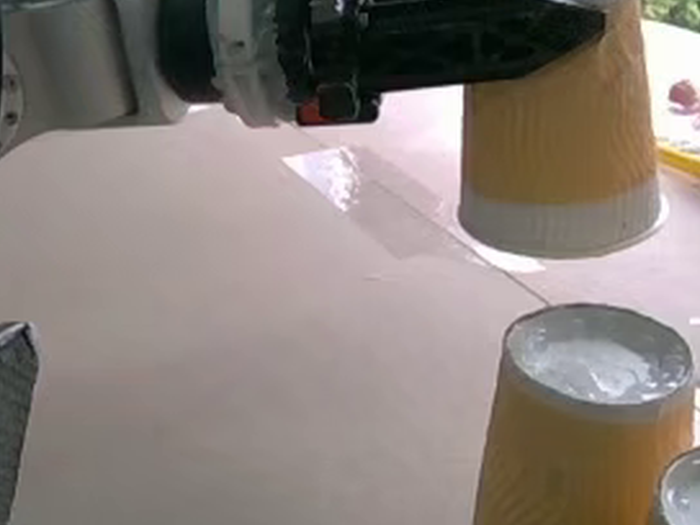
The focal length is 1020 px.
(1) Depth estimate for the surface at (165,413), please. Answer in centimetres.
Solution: 40.8cm
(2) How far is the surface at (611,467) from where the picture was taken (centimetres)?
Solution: 27.9cm
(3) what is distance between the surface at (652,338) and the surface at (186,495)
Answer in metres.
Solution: 0.174m
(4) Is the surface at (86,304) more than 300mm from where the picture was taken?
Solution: yes
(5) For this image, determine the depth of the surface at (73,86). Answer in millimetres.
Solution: 332mm
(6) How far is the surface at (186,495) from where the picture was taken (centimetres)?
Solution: 36.6cm
